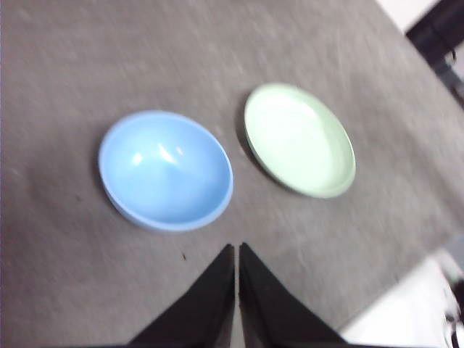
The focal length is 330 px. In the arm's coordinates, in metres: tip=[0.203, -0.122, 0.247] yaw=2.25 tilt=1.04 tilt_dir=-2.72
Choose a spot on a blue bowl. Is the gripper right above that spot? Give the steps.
Blue bowl: pixel (165, 170)
Going straight down, the gripper lands at: (136, 347)
Error right in the picture: about -0.004 m
Error up in the picture: about 0.177 m
Picture right, in the arm's axes = (cos(yaw), sin(yaw)) = (cos(2.25), sin(2.25)) = (-0.628, 0.778)
Picture up, in the arm's axes = (-sin(yaw), cos(yaw)) = (-0.778, -0.628)
Move = error right * picture right + error up * picture up = -0.004 * (-0.628, 0.778) + 0.177 * (-0.778, -0.628) = (-0.135, -0.114) m
Goal = tip + move = (0.203, -0.122) + (-0.135, -0.114) = (0.068, -0.236) m
Distance to move = sqrt((-0.135)^2 + (-0.114)^2) = 0.177 m
Lined up (within 0.02 m)? 0.177 >= 0.02, so no
